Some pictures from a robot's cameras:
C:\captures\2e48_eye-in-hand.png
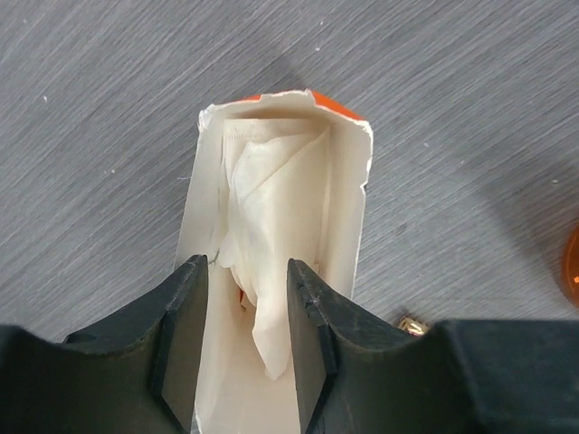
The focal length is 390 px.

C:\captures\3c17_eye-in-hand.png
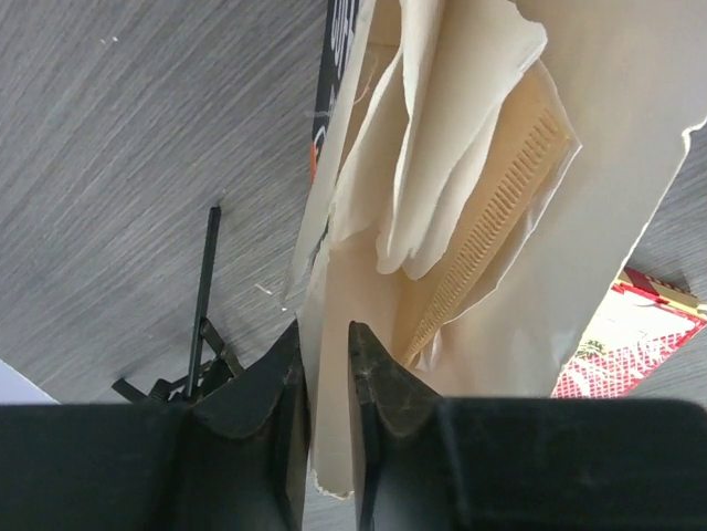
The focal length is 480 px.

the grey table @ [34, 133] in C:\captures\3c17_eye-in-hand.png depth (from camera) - 9.7 inches
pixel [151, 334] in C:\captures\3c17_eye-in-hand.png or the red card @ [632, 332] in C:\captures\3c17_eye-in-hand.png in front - the red card @ [632, 332] in C:\captures\3c17_eye-in-hand.png
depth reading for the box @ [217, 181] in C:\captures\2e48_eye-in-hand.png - 6.2 inches
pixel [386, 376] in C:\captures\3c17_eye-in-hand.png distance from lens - 3.7 inches
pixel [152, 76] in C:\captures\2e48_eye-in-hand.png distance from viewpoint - 10.2 inches
